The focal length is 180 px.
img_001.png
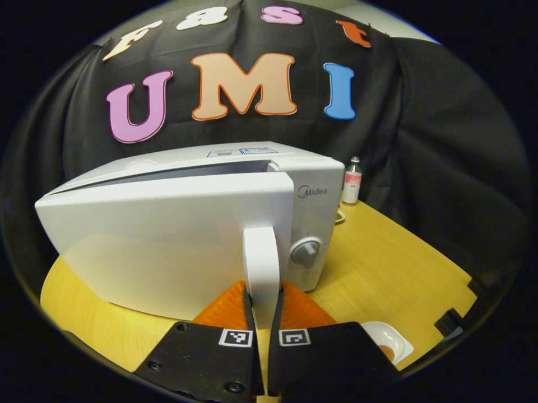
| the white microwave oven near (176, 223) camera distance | 11 cm. |
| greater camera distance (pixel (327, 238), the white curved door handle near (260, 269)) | Pixel (327, 238). |
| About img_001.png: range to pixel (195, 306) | 16 cm. |
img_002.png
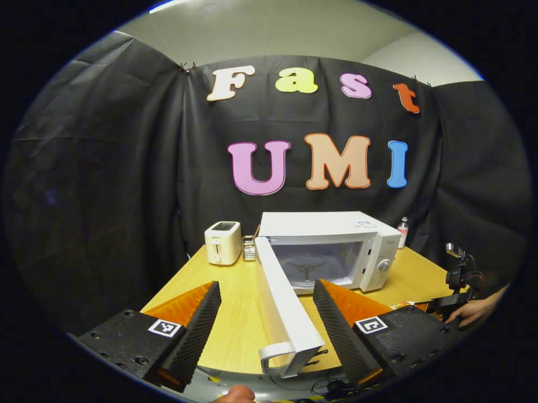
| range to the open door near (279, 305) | 17 cm. |
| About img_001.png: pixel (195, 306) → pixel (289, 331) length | 15 cm. |
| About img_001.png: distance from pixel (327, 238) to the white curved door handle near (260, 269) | 12 cm. |
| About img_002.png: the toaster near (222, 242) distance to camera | 62 cm. |
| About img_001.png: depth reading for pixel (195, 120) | 48 cm. |
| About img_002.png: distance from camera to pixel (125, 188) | 52 cm. |
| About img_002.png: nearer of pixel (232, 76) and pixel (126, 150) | Pixel (126, 150). |
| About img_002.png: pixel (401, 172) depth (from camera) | 78 cm. |
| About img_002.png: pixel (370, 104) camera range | 74 cm. |
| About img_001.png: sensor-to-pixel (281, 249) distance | 13 cm. |
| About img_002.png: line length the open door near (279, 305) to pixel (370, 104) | 109 cm. |
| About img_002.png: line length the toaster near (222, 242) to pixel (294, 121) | 70 cm. |
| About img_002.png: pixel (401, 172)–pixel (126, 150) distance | 131 cm. |
